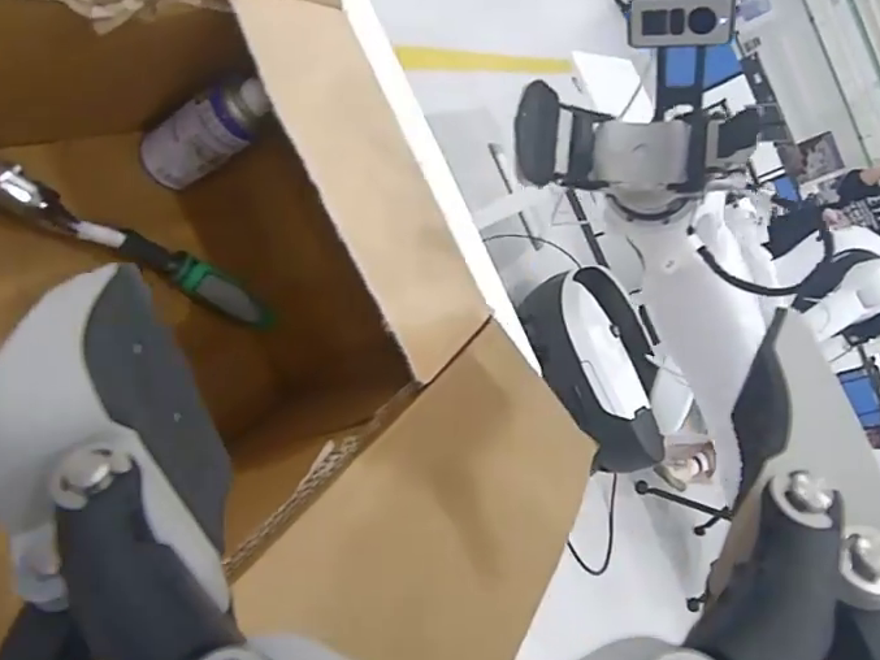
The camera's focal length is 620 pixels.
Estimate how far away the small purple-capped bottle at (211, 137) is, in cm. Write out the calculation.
Actual span ~ 4.3 cm
Opposite edges: (185, 103), (229, 159)
Apparent span = sqrt((229 - 185)**2 + (159 - 103)**2) = 71 px
Depth = focal length * actual span / apparent span = 620 * 4.3 / 71 = 37.5 cm
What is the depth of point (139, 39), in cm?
30.0
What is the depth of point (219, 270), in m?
0.446
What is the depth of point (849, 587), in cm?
7.6
